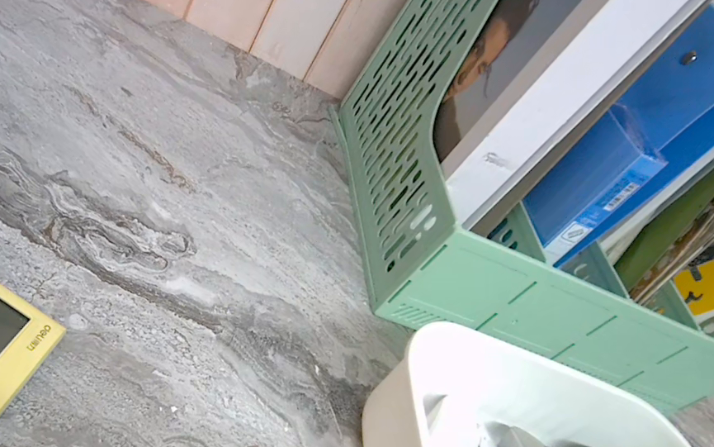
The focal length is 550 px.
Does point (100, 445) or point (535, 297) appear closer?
point (100, 445)

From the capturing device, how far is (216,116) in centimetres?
48.4

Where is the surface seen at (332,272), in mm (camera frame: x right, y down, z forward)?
(-21, 36, 436)

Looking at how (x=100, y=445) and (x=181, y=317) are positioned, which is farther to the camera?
(x=181, y=317)

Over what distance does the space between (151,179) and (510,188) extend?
0.258 metres

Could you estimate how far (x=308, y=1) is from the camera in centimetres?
57.7

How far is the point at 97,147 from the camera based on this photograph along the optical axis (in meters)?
0.374

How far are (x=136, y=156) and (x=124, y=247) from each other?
0.087 metres

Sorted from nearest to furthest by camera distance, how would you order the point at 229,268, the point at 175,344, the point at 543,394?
the point at 175,344 → the point at 229,268 → the point at 543,394

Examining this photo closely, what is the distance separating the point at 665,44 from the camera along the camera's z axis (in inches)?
15.73

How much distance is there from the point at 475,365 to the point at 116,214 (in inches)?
9.69

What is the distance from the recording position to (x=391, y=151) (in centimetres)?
49.7

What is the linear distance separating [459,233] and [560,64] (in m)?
0.102

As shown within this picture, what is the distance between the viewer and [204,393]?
0.293 metres

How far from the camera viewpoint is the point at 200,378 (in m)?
0.300

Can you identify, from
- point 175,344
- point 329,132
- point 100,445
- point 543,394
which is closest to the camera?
point 100,445

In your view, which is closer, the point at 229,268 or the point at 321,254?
the point at 229,268

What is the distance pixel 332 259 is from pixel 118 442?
0.773 feet

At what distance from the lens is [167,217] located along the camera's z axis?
36.9cm

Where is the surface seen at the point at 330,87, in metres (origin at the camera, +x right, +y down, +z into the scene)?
(-0.035, -0.130, 0.631)

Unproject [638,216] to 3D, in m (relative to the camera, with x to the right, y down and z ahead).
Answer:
(0.194, 0.002, 0.479)

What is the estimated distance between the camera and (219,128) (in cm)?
47.4

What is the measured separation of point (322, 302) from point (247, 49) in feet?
0.984
